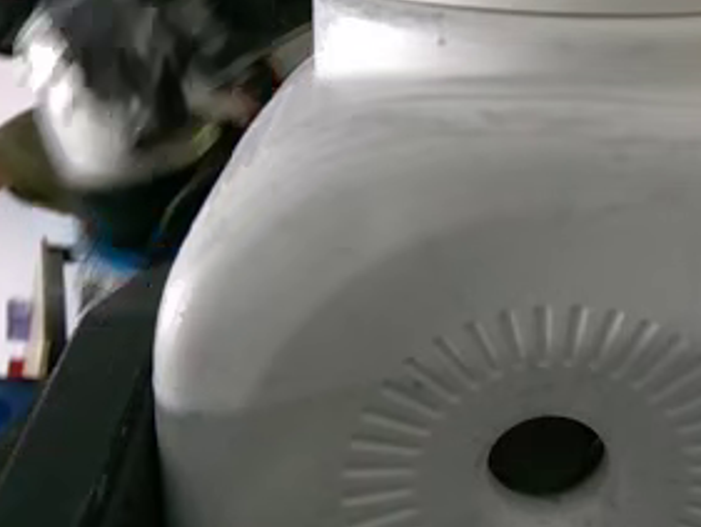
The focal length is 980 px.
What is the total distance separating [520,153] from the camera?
0.061m

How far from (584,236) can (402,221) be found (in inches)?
0.46

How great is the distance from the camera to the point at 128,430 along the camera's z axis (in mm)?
71

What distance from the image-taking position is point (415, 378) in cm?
6.5

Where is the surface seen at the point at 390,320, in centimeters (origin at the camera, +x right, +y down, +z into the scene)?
(0.3, 0.4, 6.4)

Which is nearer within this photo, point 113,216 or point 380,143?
point 380,143

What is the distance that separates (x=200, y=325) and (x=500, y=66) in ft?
0.086

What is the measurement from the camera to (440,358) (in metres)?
0.065

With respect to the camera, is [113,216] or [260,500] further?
[113,216]

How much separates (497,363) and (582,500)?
0.013 metres

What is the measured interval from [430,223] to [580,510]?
2.5 cm

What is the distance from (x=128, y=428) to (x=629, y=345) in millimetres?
35

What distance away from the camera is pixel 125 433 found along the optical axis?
2.77 inches

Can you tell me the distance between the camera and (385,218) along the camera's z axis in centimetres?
6.2

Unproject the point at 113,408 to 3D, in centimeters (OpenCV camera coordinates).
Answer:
(-1.7, 1.0, 7.2)

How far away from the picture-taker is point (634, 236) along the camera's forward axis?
62 millimetres

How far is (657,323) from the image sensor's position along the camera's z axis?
0.208 feet

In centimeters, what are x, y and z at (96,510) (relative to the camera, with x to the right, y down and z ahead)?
(-1.6, 1.5, 6.4)

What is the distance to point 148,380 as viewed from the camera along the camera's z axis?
7.6cm

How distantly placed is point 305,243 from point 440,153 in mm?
10

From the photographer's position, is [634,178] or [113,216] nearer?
[634,178]
